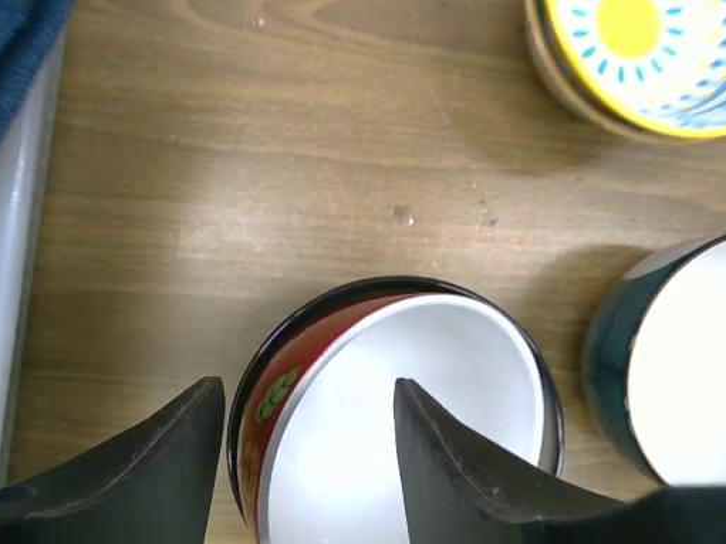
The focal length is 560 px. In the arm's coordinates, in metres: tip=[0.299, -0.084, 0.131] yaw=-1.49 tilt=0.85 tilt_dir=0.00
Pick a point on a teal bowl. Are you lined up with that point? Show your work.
Teal bowl: at (705, 360)
Where the gripper would land if lowered straight down: (306, 389)
Offset right in the image ≈ 0.188 m
Offset up in the image ≈ -0.002 m
Image right, in the arm's axes = (cos(yaw), sin(yaw)) = (cos(-1.49), sin(-1.49)) = (0.081, -0.997)
Image up, in the arm's axes = (-sin(yaw), cos(yaw)) = (0.997, 0.081)
Move = offset right · image right + offset up · image up = 0.188 · (0.081, -0.997) + (-0.002) · (0.997, 0.081) = (0.013, -0.188) m
Target = tip + move = (0.299, -0.084) + (0.013, -0.188) = (0.312, -0.272) m
Length of the move = √(0.013² + (-0.188)²) = 0.188 m
Lined up (within 0.02 m)? 0.188 ≥ 0.02, so no
